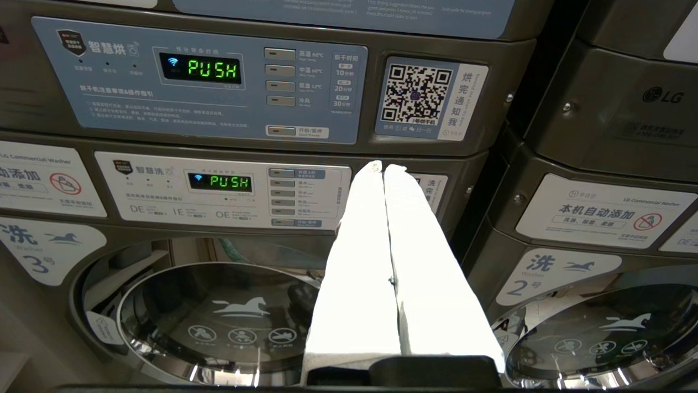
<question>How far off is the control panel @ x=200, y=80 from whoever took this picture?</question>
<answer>approx. 33.8 cm</answer>
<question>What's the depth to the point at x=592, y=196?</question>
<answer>approx. 45.8 cm</answer>
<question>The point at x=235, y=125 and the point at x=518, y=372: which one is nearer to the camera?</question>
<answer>the point at x=235, y=125</answer>
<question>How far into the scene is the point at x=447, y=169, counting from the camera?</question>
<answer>approx. 43.7 cm</answer>
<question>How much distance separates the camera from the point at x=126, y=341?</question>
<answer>approx. 66.1 cm</answer>
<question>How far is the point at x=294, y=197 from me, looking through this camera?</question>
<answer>approx. 44.0 cm</answer>
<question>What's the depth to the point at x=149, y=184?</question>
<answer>approx. 41.9 cm</answer>
